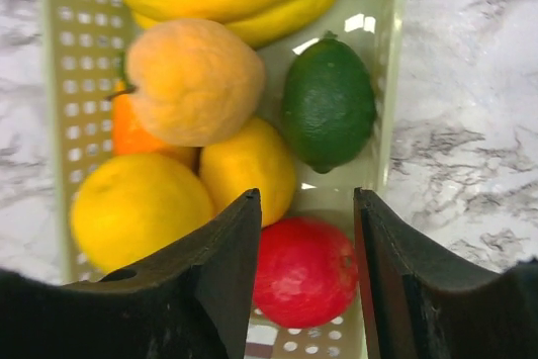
<question>Which direction, as seen by the camera, would carry the lemon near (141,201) toward the red apple rather than away from it: left or right?</question>
<answer>right</answer>
<question>Suppose the photo fades out column by column, beginning on the left. Is the lemon gone before the middle of the picture?</question>
<answer>yes</answer>
